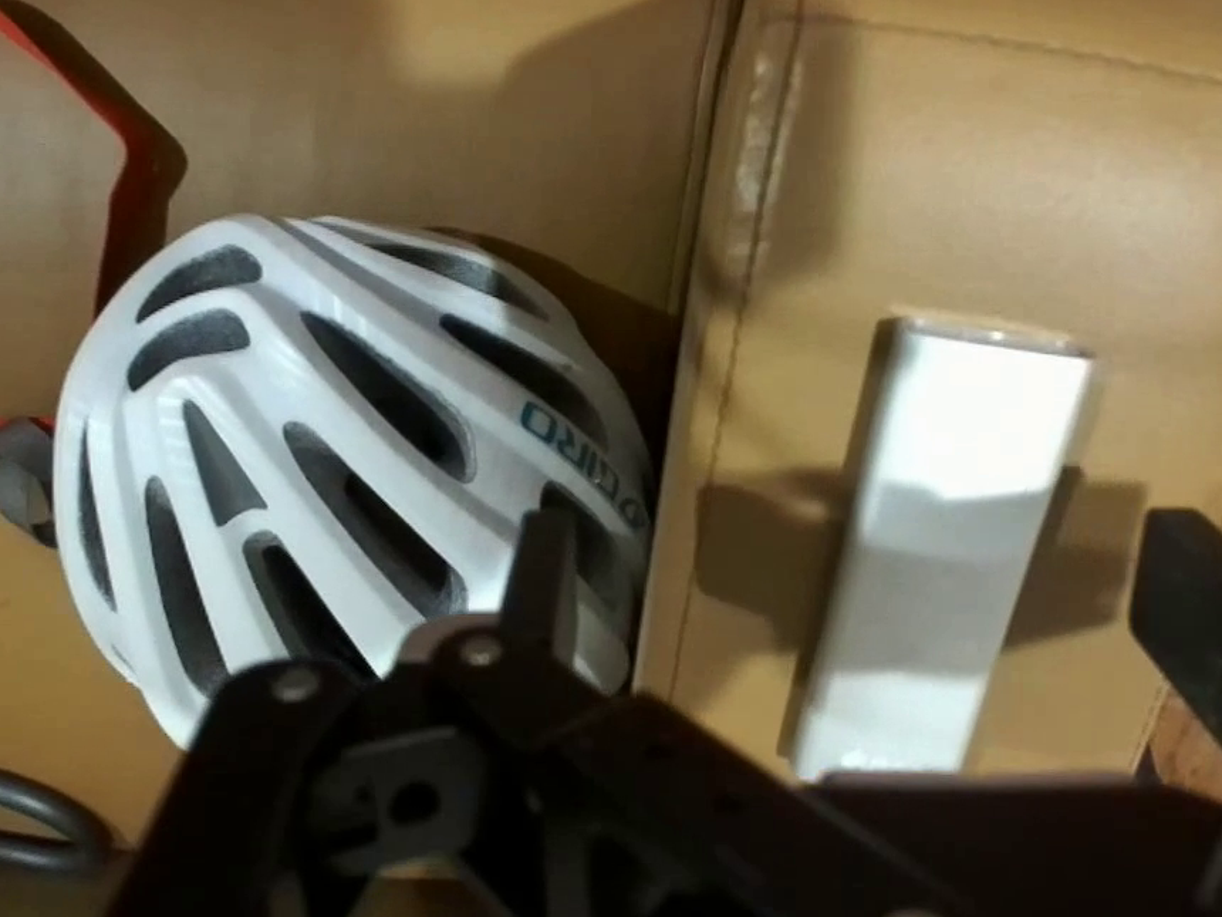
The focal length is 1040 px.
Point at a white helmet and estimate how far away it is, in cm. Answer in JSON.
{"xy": [340, 398], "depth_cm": 31.2}
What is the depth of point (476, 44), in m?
0.39
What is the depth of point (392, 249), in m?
0.36
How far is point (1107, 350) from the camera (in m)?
0.17
